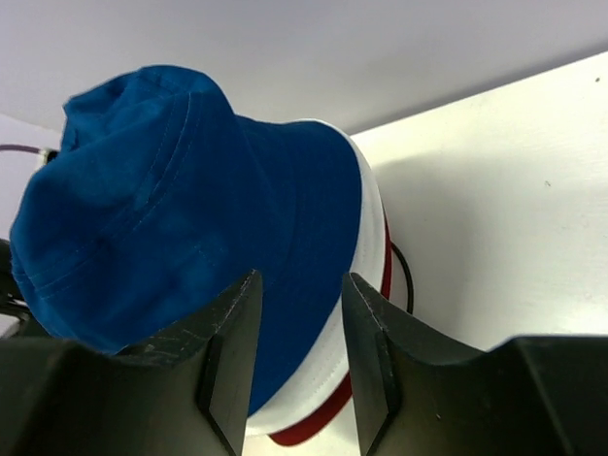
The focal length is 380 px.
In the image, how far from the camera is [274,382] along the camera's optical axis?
7.95 inches

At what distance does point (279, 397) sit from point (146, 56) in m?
0.371

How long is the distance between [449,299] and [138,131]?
24.6cm

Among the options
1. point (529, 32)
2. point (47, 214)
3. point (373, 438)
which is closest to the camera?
point (373, 438)

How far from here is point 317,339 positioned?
0.207 meters

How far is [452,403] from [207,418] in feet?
0.158

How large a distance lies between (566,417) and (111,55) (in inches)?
19.62

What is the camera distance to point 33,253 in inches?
6.42

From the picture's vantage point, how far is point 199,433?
6.8cm

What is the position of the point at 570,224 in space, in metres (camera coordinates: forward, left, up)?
(0.242, -0.170, 0.002)

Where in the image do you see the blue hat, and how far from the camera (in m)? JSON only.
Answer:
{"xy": [187, 217], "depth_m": 0.173}

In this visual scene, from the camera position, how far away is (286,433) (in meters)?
0.261

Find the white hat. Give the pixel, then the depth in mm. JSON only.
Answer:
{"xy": [367, 237], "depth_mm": 219}

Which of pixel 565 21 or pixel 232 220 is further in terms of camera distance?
pixel 565 21

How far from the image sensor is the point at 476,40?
28.5 cm

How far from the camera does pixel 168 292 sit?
0.576ft

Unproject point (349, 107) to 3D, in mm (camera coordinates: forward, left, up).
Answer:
(421, -50, 133)

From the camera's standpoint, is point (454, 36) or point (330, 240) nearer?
point (330, 240)

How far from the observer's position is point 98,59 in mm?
434
